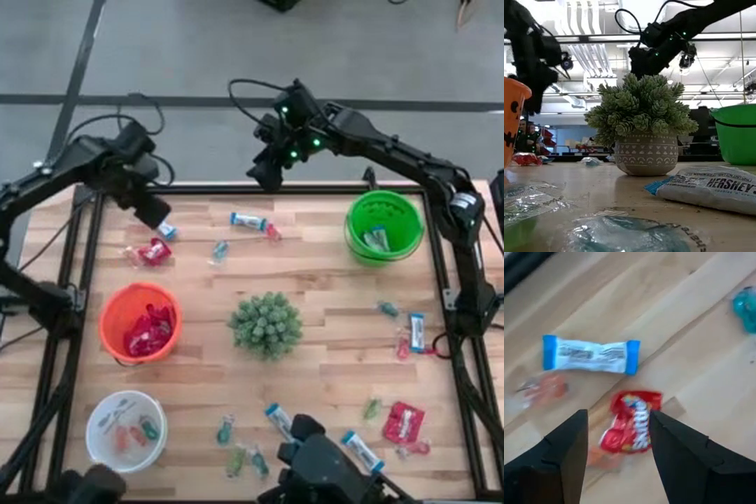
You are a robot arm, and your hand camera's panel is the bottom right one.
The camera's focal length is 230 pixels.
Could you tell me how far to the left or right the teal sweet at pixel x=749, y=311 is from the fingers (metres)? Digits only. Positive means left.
-0.14
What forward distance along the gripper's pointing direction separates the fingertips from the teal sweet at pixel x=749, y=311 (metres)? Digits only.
0.14
